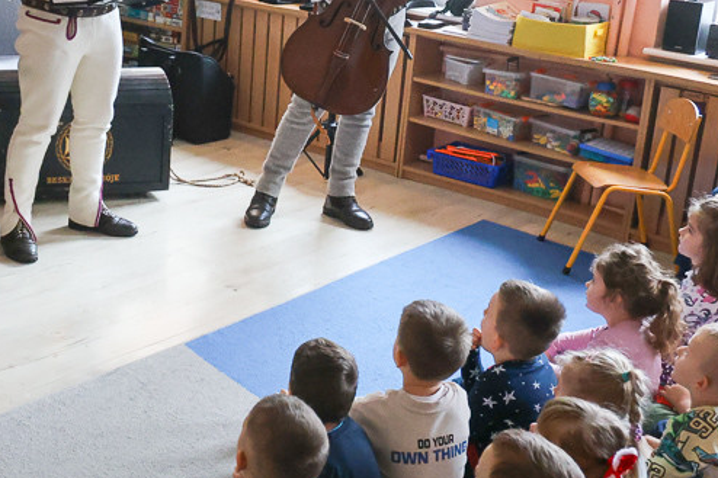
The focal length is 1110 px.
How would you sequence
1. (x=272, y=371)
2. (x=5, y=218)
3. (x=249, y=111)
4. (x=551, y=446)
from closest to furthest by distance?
(x=551, y=446)
(x=272, y=371)
(x=5, y=218)
(x=249, y=111)

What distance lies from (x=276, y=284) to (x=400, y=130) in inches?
67.7

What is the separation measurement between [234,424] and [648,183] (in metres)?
2.15

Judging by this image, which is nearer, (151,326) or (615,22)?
(151,326)

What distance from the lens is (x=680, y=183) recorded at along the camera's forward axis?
4.75 m

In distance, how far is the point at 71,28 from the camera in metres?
3.68

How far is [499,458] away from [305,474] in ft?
1.02

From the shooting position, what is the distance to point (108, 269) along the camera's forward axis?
388cm

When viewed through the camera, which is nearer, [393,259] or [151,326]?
[151,326]

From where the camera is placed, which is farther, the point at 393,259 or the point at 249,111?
the point at 249,111

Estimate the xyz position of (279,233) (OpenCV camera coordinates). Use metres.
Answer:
(-0.32, -0.02, 4.45)

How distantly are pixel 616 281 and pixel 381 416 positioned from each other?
2.55 ft

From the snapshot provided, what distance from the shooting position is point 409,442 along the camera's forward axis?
92.7 inches

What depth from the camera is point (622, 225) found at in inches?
192

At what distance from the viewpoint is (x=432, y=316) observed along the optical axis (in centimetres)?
230

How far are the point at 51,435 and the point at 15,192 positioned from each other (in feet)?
4.43

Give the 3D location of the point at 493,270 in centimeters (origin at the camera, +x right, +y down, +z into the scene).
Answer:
(50, 12, 427)

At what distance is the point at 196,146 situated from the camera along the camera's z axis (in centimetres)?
566

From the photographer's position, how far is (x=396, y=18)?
172 inches

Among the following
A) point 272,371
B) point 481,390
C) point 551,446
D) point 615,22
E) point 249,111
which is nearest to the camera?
point 551,446

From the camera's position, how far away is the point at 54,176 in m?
4.41

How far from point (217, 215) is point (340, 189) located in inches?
20.9

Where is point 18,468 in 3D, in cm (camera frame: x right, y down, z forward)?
(-82, 56, 261)
